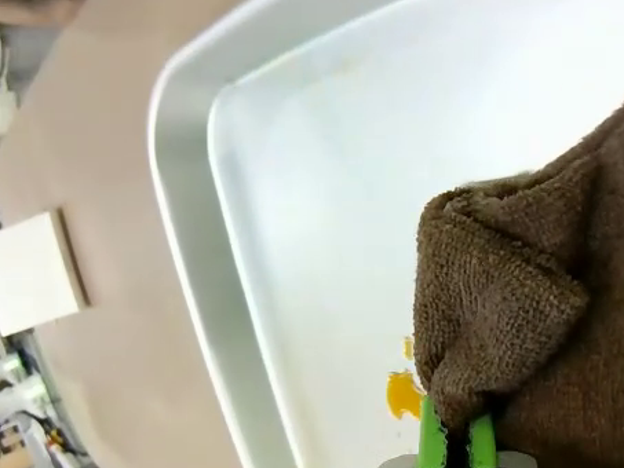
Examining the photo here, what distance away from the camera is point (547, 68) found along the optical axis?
0.395ft

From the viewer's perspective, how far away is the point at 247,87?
20.7cm

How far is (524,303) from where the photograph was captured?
0.103 metres

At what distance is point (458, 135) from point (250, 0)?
8.1 centimetres

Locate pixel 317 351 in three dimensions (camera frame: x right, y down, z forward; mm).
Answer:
(2, 53, 223)

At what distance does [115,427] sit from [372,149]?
0.563 metres

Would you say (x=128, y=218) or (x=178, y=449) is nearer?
(x=128, y=218)

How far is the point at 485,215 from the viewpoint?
11.3 cm

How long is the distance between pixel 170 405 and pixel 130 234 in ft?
0.486

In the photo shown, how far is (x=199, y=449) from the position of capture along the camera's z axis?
0.377 m

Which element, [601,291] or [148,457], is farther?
[148,457]

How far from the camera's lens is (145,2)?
261mm

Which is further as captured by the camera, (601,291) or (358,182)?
(358,182)

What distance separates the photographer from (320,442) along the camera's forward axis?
0.243 metres

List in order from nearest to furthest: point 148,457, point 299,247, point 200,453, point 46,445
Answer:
1. point 299,247
2. point 200,453
3. point 148,457
4. point 46,445

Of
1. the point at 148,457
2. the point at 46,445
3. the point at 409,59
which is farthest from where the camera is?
the point at 46,445

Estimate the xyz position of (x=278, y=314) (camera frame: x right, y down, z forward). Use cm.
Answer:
(-1.6, 3.8, 23.6)

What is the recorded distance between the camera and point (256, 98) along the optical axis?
0.206 metres

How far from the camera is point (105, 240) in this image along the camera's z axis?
1.275 ft

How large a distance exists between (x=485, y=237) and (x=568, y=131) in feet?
0.138

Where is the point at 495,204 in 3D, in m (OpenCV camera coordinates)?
(0.042, -0.007, 0.112)

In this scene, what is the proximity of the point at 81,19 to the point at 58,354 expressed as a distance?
1.861 feet
